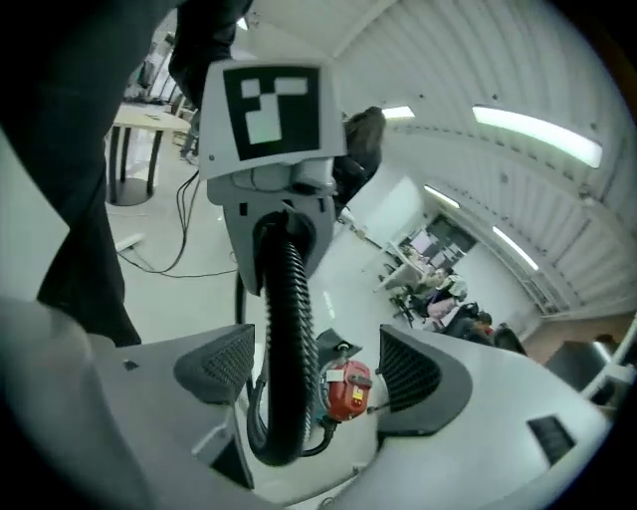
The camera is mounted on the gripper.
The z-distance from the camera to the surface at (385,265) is 406.9 cm.
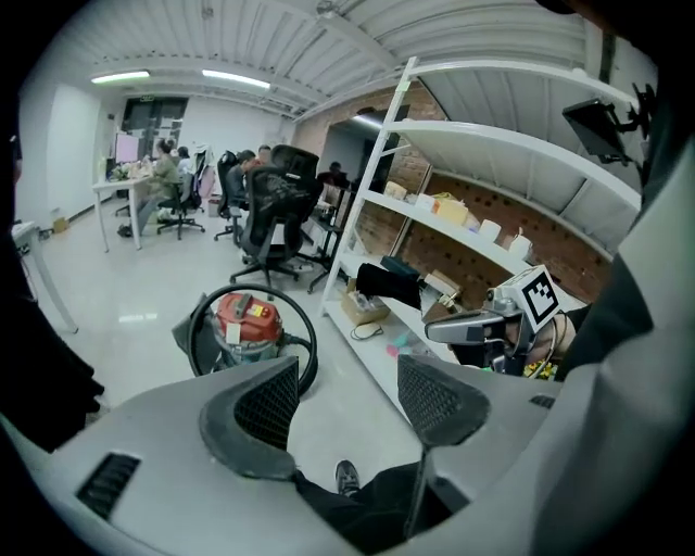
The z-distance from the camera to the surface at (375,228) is 172.2 cm.
